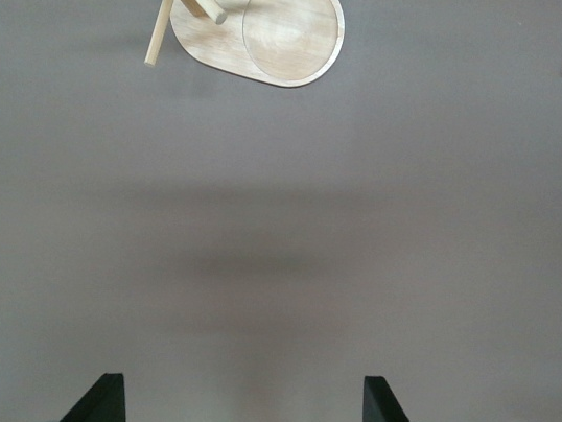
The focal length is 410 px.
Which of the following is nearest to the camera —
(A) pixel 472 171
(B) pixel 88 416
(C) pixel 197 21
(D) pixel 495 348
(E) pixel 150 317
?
(B) pixel 88 416

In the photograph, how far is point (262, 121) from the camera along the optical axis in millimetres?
542

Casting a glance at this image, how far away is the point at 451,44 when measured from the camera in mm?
527

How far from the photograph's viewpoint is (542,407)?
687 mm

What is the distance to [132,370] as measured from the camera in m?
0.635

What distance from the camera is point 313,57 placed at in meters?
0.517

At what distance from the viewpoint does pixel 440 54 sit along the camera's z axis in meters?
0.530

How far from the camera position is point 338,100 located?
0.540 meters

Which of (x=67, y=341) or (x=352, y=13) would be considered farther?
(x=67, y=341)

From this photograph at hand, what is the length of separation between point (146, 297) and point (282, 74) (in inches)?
14.75

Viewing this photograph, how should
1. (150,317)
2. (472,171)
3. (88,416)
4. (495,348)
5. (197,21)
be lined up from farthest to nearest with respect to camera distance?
(495,348) > (150,317) > (472,171) > (197,21) > (88,416)

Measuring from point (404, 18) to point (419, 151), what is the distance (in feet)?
0.556

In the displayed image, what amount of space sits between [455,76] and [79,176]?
520mm

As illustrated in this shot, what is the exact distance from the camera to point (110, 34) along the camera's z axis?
1.662 ft

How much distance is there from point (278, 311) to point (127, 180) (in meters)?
0.293

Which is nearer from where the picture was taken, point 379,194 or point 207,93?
point 207,93

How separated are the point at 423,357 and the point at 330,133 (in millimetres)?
394

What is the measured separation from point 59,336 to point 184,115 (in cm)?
39.9

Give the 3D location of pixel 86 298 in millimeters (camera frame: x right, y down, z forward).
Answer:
(-295, 132, 598)

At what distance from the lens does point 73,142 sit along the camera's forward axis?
538 millimetres

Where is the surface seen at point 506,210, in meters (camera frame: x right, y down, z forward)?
(0.325, 0.000, 0.589)

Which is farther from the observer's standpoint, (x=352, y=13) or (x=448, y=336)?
(x=448, y=336)

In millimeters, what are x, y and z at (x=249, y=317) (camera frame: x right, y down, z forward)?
(-49, 164, 618)
